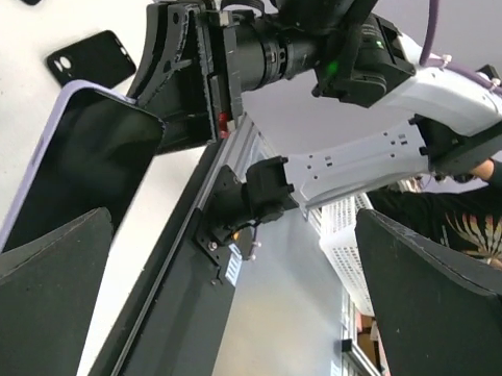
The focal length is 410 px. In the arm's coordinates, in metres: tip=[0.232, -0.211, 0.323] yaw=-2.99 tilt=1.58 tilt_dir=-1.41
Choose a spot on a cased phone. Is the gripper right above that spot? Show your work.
Cased phone: at (84, 169)
Going straight down, the gripper lands: left of the picture
Gap right in the picture ~ 0.006 m
Gap up in the picture ~ 0.086 m
Picture right, in the arm's axes = (cos(yaw), sin(yaw)) = (cos(-2.99), sin(-2.99)) = (-0.989, -0.151)
Picture up, in the arm's axes = (-sin(yaw), cos(yaw)) = (0.151, -0.989)
Move = gap right * picture right + gap up * picture up = 0.006 * (-0.989, -0.151) + 0.086 * (0.151, -0.989) = (0.007, -0.086) m
New position = tip + move = (0.232, -0.211) + (0.007, -0.086) = (0.239, -0.297) m
Distance to move = sqrt(0.007**2 + (-0.086)**2) = 0.086 m
Lined up (within 0.02 m)? 0.086 >= 0.02, so no
